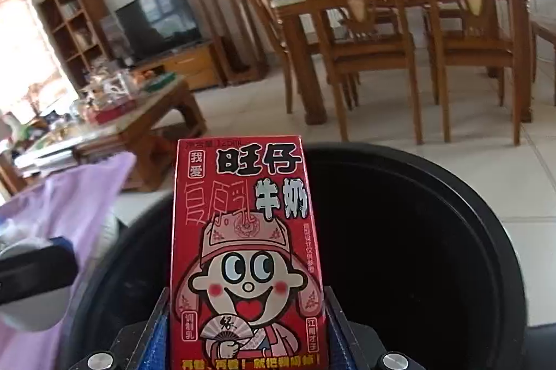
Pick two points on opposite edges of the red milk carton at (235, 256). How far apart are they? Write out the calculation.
Actual size ~ 5.1 cm
Opposite edges: (172, 257), (318, 255)
Apparent size = sqrt((318 - 172)**2 + (257 - 255)**2) = 146 px
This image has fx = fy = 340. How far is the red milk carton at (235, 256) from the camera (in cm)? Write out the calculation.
Depth = focal length * actual size / apparent size = 340 * 5.1 / 146 = 11.9 cm
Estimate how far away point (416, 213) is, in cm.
23.4
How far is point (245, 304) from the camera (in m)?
0.110
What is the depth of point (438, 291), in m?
0.219
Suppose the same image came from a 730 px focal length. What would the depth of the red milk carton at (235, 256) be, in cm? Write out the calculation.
Depth = focal length * actual size / apparent size = 730 * 5.1 / 146 = 25.5 cm
